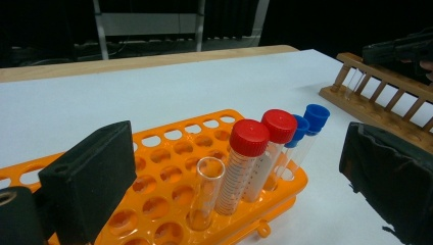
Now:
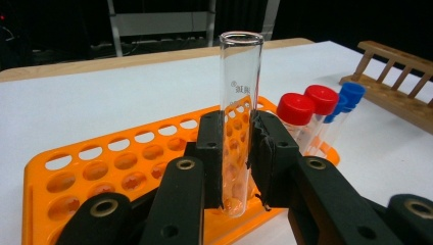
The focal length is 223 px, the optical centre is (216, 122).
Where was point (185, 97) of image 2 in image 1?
[158, 107]
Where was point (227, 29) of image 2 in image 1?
[217, 31]
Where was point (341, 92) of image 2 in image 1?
[305, 115]
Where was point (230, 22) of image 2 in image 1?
[219, 26]
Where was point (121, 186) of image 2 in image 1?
hidden
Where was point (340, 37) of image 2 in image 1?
[326, 44]
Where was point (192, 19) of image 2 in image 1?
[181, 21]
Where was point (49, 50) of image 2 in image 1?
[30, 48]
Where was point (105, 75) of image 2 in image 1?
[75, 81]
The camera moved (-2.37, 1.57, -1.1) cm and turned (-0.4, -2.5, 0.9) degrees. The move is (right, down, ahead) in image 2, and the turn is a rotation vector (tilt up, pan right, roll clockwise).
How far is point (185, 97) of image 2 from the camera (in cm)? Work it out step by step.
In image 1: (158, 107)
Lens distortion: small
Corrected for the turn = (158, 107) rotated by (0.4, 2.5, -0.9) degrees = (168, 106)
Parallax in x = 168 − 185 = -17 px
Pixels from centre = 168 − 216 = -48 px
Depth = (focal length × move right − pixels from centre × move ahead) ÷ parallax = (223 × (-2.37) − (-48) × (-1.1)) ÷ (-17) = (-528.51 − 52.8) ÷ (-17) = -581.31 ÷ (-17) = 34.2 cm
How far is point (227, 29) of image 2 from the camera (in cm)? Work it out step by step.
In image 1: (217, 31)
Lens distortion: small
Corrected for the turn = (217, 31) rotated by (0.4, 2.5, -0.9) degrees = (225, 29)
Parallax in x = 225 − 227 = -2 px, too small to triangulate
Depth by eye ≈ 242.9 cm
